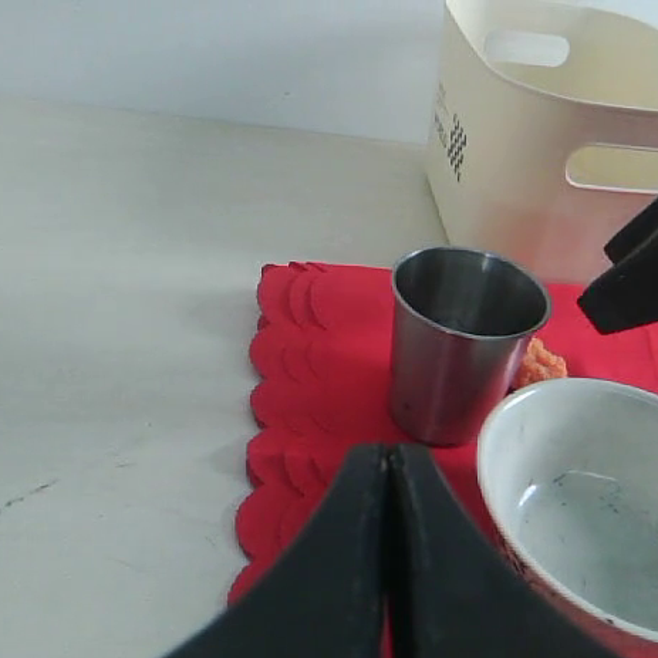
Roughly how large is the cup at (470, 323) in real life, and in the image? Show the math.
Real size ~ 9.4 cm
Edges: (468, 439), (472, 250)
Size in the image = sqrt((472 - 468)**2 + (439 - 250)**2) = 189 px
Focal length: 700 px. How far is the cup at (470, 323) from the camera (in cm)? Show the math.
Depth = focal length * real size / size in the image = 700 * 9.4 / 189 = 34.8 cm
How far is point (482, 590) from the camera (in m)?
0.074
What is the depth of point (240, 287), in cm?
44.4
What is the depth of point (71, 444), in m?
0.326
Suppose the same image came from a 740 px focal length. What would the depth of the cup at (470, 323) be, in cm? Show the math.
Depth = focal length * real size / size in the image = 740 * 9.4 / 189 = 36.8 cm
